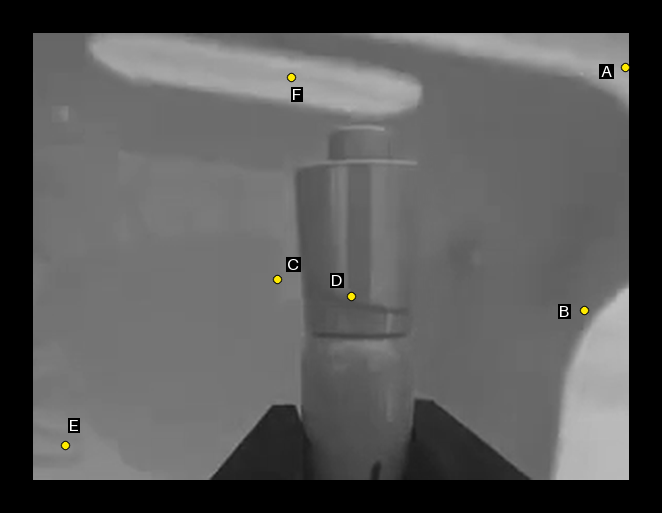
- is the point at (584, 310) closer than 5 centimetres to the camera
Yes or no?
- no
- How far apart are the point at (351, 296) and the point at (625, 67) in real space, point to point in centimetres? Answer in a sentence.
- As the crow flies, the point at (351, 296) to the point at (625, 67) is 15.2 centimetres.
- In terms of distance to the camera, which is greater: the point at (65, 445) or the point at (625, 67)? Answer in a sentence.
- Between the point at (65, 445) and the point at (625, 67), the more distant from the lens is the point at (625, 67).
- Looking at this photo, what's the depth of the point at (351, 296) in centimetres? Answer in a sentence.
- The distance between the lens and the point at (351, 296) is 8.8 centimetres.
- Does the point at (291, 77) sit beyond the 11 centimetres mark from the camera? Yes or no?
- yes
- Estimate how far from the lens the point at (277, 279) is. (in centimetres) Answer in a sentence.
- In this image, the depth of the point at (277, 279) is roughly 17.6 centimetres.
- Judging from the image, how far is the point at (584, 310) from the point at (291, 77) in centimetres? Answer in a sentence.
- A straight line from the point at (584, 310) to the point at (291, 77) would be 9.7 centimetres long.
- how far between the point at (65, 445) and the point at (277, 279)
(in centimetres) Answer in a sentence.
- The actual distance between the point at (65, 445) and the point at (277, 279) is close to 6.9 centimetres.
